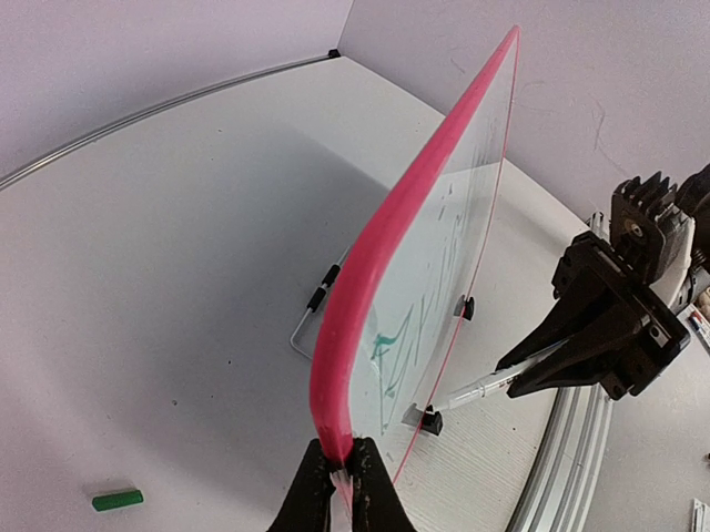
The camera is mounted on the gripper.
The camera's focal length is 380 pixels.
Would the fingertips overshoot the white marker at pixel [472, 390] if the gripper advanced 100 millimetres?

yes

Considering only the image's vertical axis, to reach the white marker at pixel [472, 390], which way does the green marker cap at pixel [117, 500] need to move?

up

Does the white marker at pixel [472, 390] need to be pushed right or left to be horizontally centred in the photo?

left

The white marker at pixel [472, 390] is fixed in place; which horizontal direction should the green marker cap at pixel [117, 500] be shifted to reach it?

right

